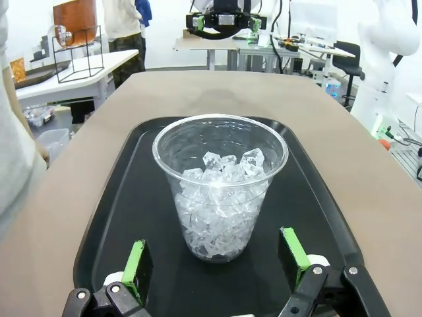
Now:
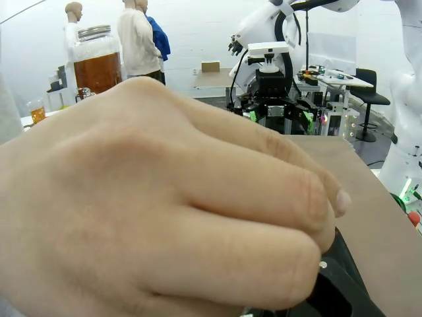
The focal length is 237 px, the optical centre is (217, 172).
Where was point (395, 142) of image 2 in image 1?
[362, 79]
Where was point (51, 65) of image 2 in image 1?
[35, 34]
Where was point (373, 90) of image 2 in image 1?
[356, 63]
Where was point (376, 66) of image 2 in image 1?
[361, 41]
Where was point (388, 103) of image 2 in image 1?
hidden
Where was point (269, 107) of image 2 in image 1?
[220, 16]
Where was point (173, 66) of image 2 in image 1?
[154, 33]
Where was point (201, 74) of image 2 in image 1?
[182, 40]
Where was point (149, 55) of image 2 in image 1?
[130, 18]
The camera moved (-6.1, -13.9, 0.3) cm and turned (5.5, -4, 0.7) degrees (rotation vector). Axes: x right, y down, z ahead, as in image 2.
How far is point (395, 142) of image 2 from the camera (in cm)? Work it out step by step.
In image 1: (362, 79)
Lens distortion: too large to triangulate
Estimated depth ≈ 57.8 cm
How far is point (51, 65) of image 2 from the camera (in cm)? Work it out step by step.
In image 1: (35, 34)
Lens distortion: too large to triangulate
Estimated depth ≈ 287.6 cm
